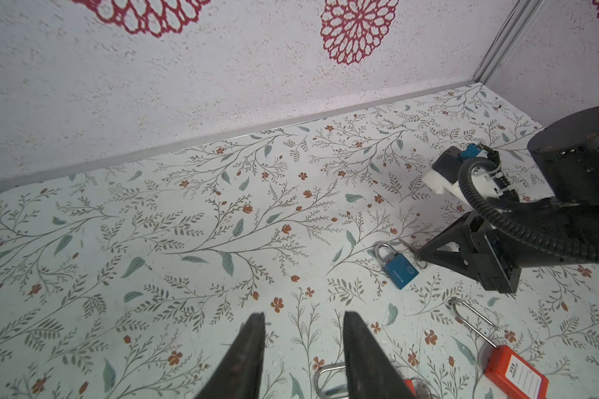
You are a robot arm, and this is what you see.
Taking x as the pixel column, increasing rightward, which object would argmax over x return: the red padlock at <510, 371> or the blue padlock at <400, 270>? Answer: the red padlock
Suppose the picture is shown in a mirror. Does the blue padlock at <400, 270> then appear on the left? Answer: yes
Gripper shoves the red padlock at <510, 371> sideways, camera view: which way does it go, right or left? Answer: right
